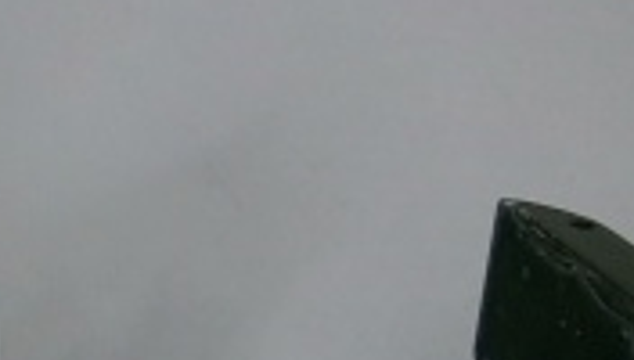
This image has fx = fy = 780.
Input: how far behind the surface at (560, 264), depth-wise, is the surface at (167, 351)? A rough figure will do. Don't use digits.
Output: five centimetres
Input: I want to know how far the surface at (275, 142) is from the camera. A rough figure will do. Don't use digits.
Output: eighteen centimetres
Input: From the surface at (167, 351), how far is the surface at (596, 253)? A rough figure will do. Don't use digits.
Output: nine centimetres
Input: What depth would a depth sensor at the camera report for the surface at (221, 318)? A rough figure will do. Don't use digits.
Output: sixteen centimetres
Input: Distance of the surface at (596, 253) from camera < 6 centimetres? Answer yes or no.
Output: no
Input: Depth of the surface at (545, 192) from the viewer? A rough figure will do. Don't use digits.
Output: nineteen centimetres
